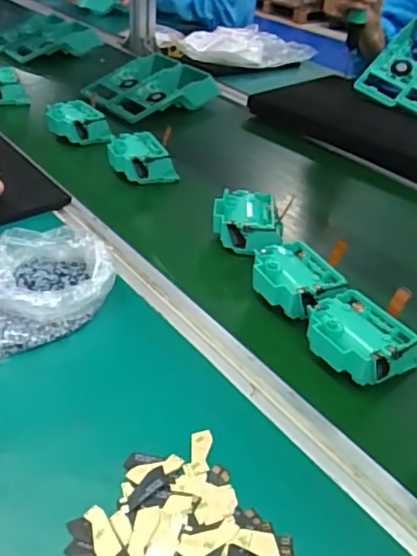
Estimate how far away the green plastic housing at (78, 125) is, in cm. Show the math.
Edge pixels: (46, 123), (108, 123)
Physical size ~ 9.0 cm
Apparent size = 108 - 46 = 62 px
Focal length ~ 560 px
Depth = focal length * physical size / apparent size = 560 * 9.0 / 62 = 81.3 cm
